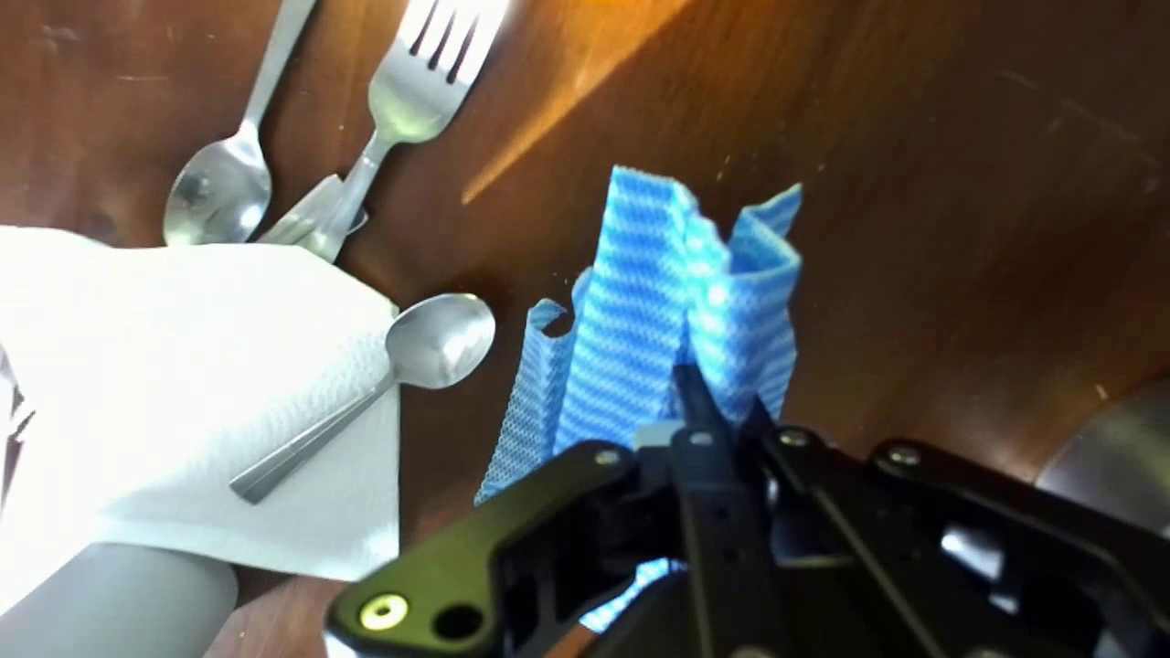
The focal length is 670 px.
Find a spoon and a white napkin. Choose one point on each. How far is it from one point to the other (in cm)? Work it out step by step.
Spoon: pixel (441, 334), depth ≈ 24.6 cm
White napkin: pixel (188, 348), depth ≈ 26.3 cm
Gap in the image plane ≈ 10.3 cm
Depth gap = 26.3 - 24.6 = 1.7 cm
Total distance = √(gap in the image plane² + depth gap²) = √(10.3² + 1.7²) = 10.4 cm
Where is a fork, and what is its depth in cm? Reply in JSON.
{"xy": [432, 62], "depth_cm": 21.5}
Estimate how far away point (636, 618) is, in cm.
8.7
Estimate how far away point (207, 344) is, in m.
0.26
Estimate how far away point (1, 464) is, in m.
0.30
